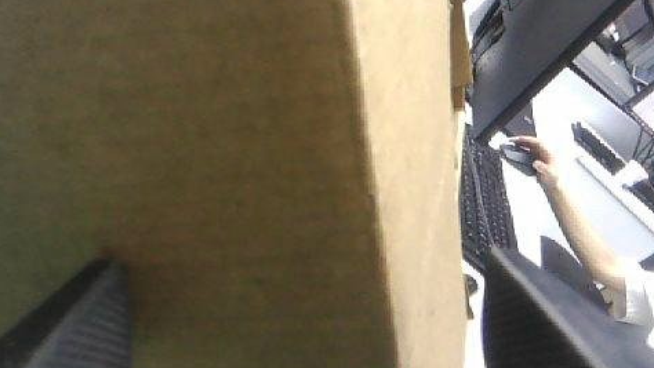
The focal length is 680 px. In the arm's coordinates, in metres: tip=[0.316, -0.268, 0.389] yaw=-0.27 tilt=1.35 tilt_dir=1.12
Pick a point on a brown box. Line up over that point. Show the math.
Brown box: at (159, 48)
Going straight down, the gripper lands at: (308, 304)
Gap right in the picture: about -0.046 m
Gap up in the picture: about 0.008 m
Picture right, in the arm's axes = (cos(yaw), sin(yaw)) = (cos(-0.27), sin(-0.27)) = (0.964, -0.267)
Picture up, in the arm's axes = (-sin(yaw), cos(yaw)) = (0.267, 0.964)
Move = gap right * picture right + gap up * picture up = -0.046 * (0.964, -0.267) + 0.008 * (0.267, 0.964) = (-0.042, 0.020) m
New position = tip + move = (0.316, -0.268) + (-0.042, 0.020) = (0.274, -0.248) m
Distance to move = sqrt((-0.042)^2 + 0.020^2) = 0.047 m
Lined up already (within 0.02 m)? 0.047 >= 0.02, so no
